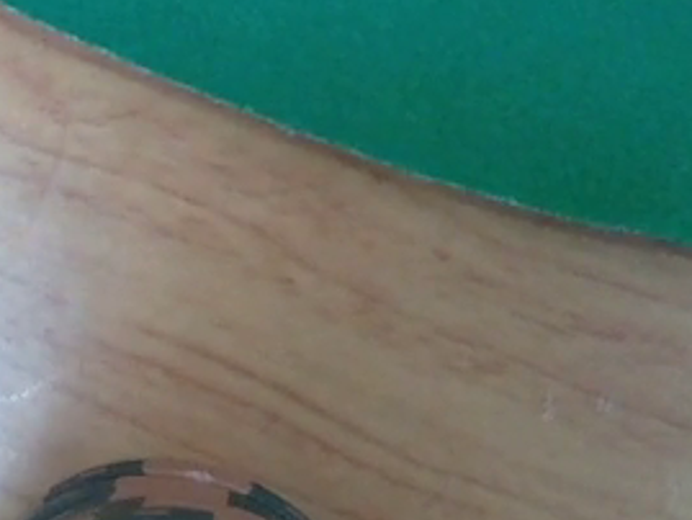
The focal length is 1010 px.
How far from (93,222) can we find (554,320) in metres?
0.042

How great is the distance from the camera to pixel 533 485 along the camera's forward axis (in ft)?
0.315

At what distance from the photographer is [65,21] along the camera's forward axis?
85mm

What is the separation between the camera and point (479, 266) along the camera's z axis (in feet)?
0.303

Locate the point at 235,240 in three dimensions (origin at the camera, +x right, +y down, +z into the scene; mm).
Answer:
(-10, -2, 91)

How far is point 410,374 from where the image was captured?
0.307 ft

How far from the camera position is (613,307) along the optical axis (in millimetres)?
93

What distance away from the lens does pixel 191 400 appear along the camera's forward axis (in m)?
0.093

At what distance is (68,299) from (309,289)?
22 mm

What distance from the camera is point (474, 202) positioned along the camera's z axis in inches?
3.59

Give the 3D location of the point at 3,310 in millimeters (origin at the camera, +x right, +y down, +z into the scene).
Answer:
(-32, 5, 91)

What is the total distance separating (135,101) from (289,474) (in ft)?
0.123

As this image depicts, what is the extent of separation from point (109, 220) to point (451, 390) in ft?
0.114

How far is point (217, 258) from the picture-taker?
91 millimetres

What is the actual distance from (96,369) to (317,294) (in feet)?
0.072

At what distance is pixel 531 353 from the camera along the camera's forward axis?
3.69 inches

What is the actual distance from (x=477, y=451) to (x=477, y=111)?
0.031 meters

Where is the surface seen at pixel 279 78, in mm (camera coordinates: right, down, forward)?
(-6, -15, 87)
